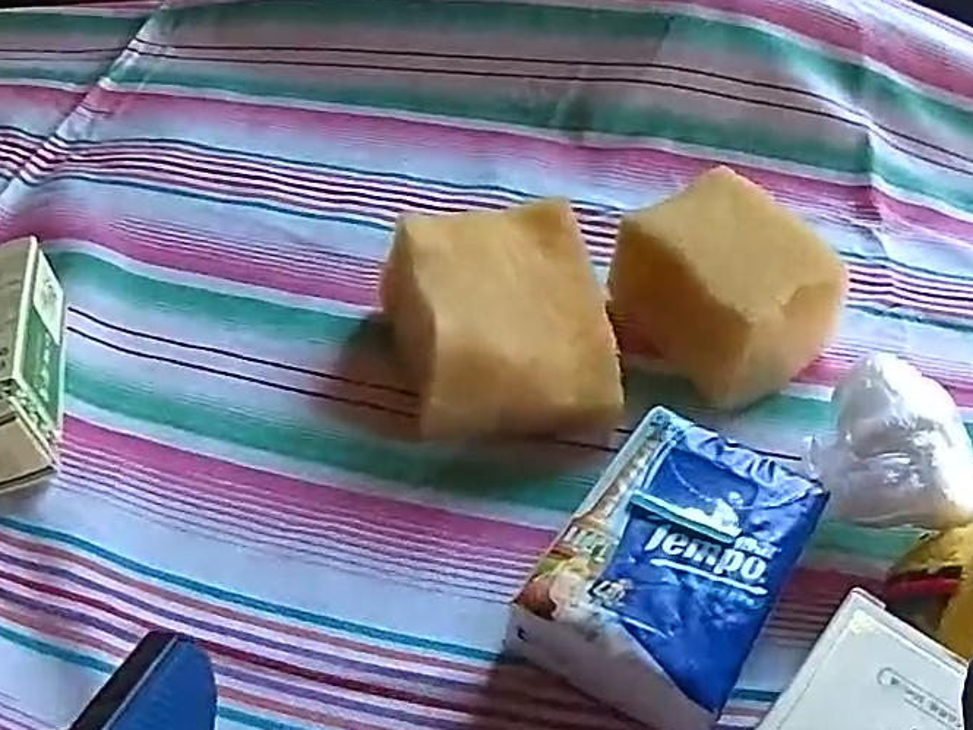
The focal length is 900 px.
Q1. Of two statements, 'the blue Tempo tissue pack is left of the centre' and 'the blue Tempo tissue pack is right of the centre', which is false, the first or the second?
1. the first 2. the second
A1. 1

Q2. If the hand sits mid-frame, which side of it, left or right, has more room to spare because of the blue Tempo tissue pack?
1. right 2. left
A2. 2

